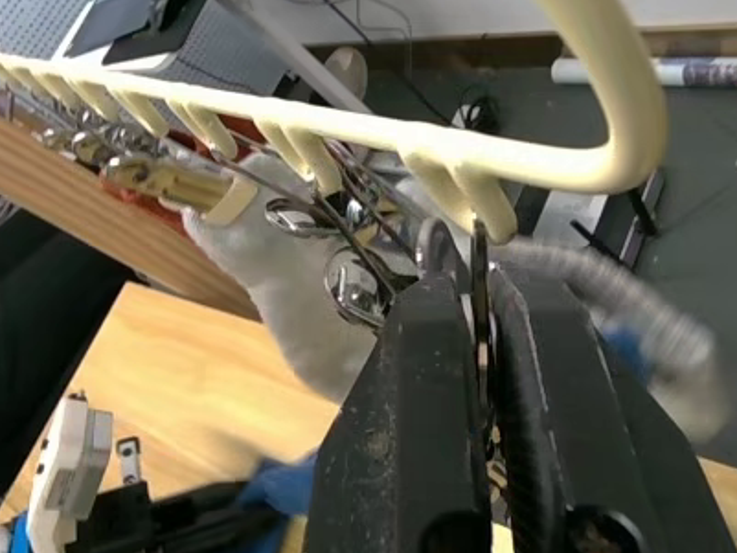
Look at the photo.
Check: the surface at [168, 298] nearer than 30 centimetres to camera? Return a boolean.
False
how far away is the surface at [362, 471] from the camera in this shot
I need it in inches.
Roughly 2.5 inches from the viewpoint.
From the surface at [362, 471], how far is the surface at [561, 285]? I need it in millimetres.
~34 millimetres
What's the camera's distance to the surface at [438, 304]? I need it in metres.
Depth: 0.081 metres.
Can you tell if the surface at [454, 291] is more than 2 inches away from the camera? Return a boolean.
True
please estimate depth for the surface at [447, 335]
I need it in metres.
About 0.075 metres from the camera.
